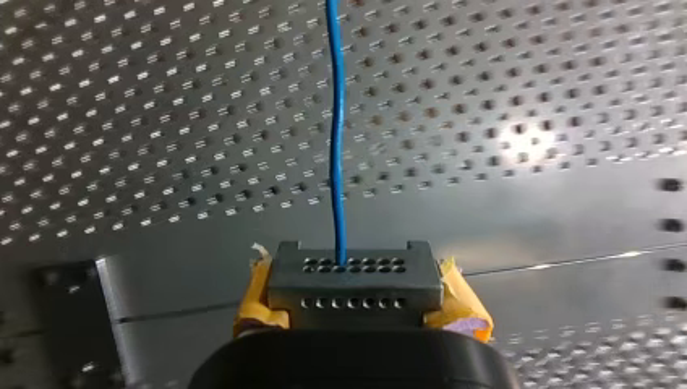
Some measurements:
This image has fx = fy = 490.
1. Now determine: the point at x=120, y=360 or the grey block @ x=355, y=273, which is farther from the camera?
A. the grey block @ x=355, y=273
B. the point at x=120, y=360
B.
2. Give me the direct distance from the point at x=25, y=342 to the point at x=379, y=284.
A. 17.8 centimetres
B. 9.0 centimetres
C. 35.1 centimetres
C.
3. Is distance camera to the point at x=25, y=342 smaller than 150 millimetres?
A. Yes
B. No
B.
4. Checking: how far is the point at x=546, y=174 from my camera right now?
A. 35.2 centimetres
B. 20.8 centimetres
A.
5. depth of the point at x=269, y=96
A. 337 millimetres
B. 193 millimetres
A.
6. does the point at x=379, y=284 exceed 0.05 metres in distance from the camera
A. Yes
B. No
A.
